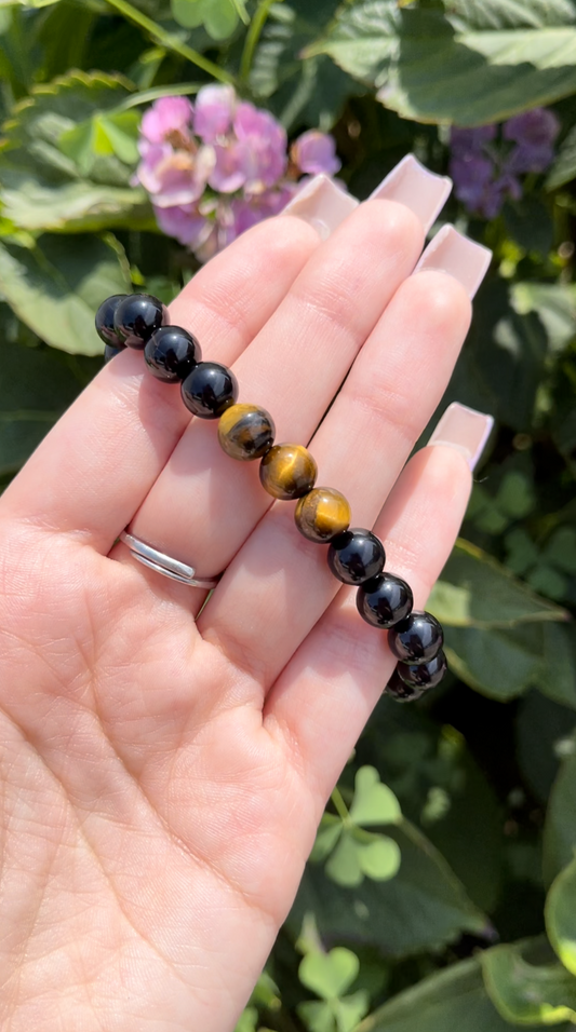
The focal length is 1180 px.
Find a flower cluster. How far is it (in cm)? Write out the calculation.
Position in the image: (222, 165)
Edges: (137, 174), (334, 157)
Size in the image = sqrt((334 - 137)^2 + (174 - 157)^2) = 198 px
Actual size ≈ 3.3 cm
Depth = focal length * actual size / size in the image = 1180 * 3.3 / 198 = 19.7 cm
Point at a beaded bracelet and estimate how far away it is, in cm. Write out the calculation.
Position in the image: (284, 481)
Edges: (122, 297), (443, 673)
Size in the image = sqrt((443 - 122)^2 + (673 - 297)^2) = 494 px
Actual size ≈ 7.4 cm
Depth = focal length * actual size / size in the image = 1180 * 7.4 / 494 = 17.7 cm
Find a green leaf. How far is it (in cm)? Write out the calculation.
Position in the image: (391, 903)
Edges: (292, 909), (469, 900)
Size in the image = sqrt((469 - 292)^2 + (909 - 900)^2) = 177 px
Actual size ≈ 3.2 cm
Depth = focal length * actual size / size in the image = 1180 * 3.2 / 177 = 21.3 cm
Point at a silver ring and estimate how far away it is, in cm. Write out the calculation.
Position in the image: (165, 564)
Edges: (120, 539), (212, 587)
Size in the image = sqrt((212 - 120)^2 + (587 - 539)^2) = 104 px
Actual size ≈ 1.6 cm
Depth = focal length * actual size / size in the image = 1180 * 1.6 / 104 = 18.2 cm
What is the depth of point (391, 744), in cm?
23.8
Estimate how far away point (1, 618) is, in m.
0.174
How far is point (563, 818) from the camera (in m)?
0.204
